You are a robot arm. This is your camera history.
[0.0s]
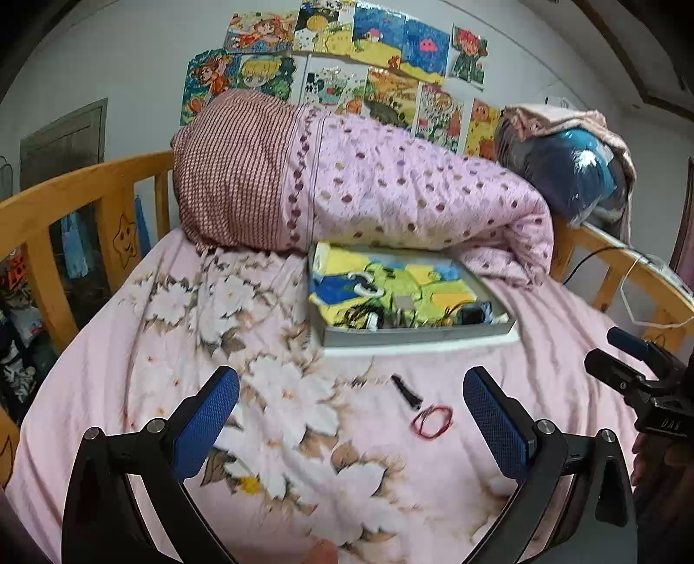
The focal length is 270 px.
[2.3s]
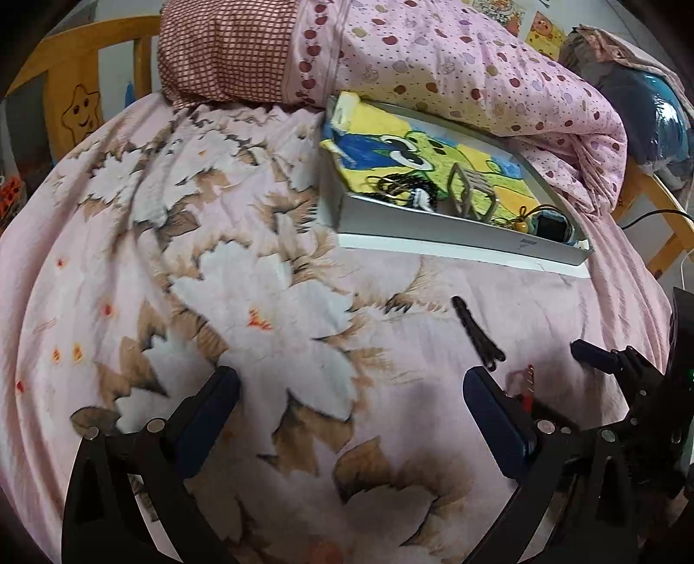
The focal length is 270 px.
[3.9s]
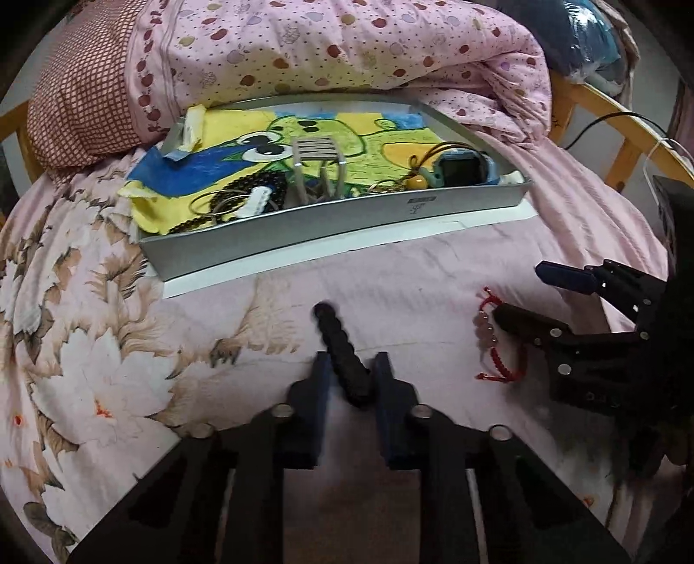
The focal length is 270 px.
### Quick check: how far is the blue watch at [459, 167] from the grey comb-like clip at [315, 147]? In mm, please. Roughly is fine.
125 millimetres.

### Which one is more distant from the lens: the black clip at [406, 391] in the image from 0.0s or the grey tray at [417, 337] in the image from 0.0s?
The grey tray.

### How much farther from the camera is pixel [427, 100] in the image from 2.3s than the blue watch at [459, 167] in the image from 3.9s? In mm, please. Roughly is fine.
98 millimetres.

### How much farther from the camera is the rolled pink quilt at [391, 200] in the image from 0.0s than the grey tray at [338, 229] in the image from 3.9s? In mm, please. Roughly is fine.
309 millimetres.

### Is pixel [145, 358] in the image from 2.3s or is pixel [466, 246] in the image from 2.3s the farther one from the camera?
Pixel [466, 246] in the image from 2.3s.

